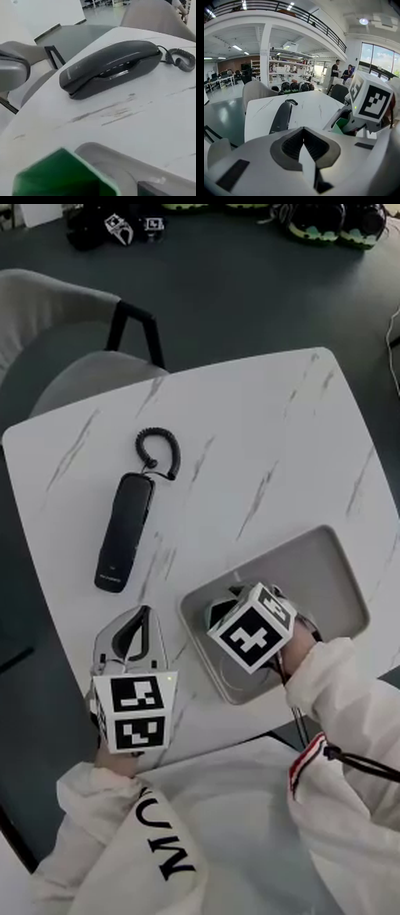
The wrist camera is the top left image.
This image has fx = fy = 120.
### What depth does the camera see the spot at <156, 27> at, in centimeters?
Roughly 62.2 cm.

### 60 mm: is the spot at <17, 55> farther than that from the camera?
Yes.

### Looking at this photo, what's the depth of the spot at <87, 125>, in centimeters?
Depth: 19.2 cm.

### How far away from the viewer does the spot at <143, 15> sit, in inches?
Depth: 23.4 in.

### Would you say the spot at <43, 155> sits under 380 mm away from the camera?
Yes.

